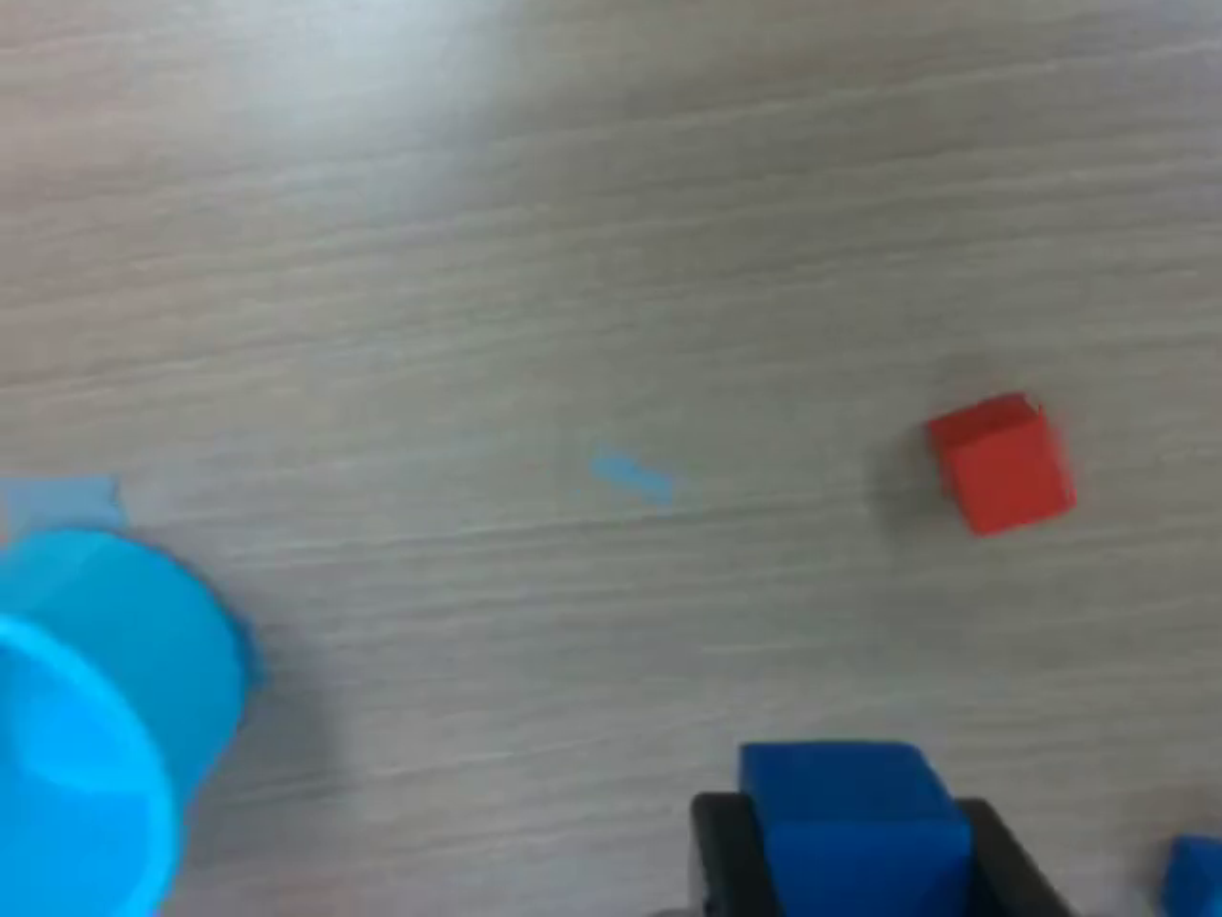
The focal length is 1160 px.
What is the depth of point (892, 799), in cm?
14.6
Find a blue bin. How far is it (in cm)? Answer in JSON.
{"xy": [125, 679], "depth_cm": 27.0}
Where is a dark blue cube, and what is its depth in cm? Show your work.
Pixel: (867, 839)
Edge pixels: (762, 829), (969, 829)
Size in pixels = 969 − 762 = 207 px
Real size ≈ 2.4 cm
Depth = focal length × real size ÷ size in pixels = 1160 × 2.4 ÷ 207 = 13.4 cm
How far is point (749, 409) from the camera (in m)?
0.310
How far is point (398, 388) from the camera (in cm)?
31.4
